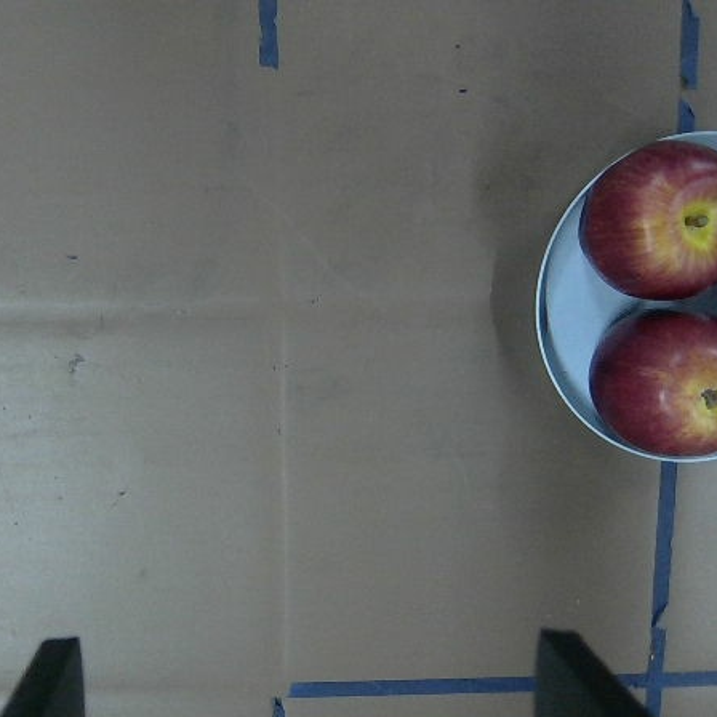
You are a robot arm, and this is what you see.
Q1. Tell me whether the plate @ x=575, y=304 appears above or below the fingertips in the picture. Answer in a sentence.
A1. In the picture, the plate @ x=575, y=304 is above the fingertips.

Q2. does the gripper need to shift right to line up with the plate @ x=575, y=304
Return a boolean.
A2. True

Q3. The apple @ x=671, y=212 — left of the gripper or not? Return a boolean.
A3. False

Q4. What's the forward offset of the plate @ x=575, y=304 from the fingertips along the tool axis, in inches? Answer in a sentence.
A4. The plate @ x=575, y=304 lies ahead of the gripper tips, along the gripper axis, by 10.9 inches.

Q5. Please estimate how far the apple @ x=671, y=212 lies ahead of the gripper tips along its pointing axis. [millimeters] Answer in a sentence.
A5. Measured along the approach axis, the fingertips are short of the apple @ x=671, y=212 by 214 millimeters.

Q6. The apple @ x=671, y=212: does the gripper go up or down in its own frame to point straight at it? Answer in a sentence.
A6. For pointing at the apple @ x=671, y=212, the required vertical shift in the gripper frame is up.

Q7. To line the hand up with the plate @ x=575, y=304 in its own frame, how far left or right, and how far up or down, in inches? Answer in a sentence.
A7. In the end effector's frame, pointing the fingers straight at the plate @ x=575, y=304 calls for a shift of 6.9 inches to the right and 2.9 inches up.

